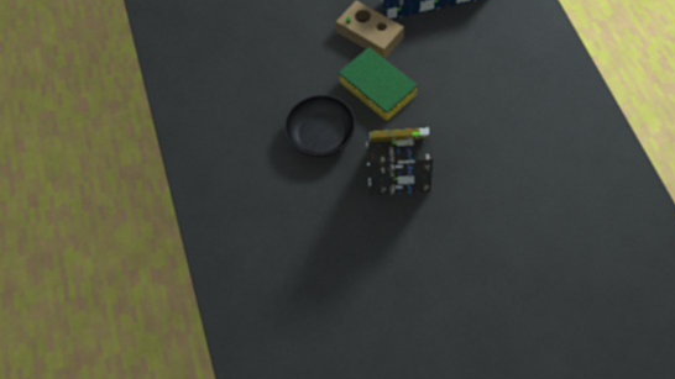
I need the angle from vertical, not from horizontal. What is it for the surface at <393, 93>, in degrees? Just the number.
90
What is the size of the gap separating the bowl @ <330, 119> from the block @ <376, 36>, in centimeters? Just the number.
11
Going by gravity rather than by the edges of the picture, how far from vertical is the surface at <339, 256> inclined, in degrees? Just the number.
90
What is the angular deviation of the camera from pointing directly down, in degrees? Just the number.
27
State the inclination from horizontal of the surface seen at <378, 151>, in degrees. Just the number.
0
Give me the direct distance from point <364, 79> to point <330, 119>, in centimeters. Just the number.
8
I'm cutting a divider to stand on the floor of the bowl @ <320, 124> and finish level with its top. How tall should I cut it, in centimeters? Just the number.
2
